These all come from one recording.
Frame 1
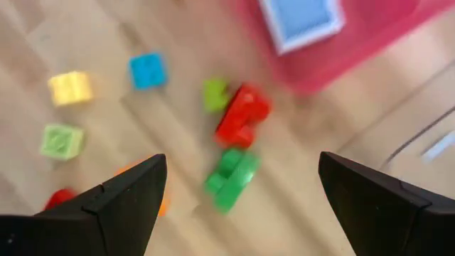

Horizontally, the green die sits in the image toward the left.
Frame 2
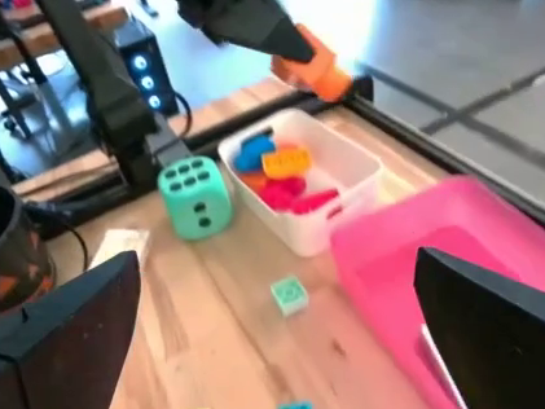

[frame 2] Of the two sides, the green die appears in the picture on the left.
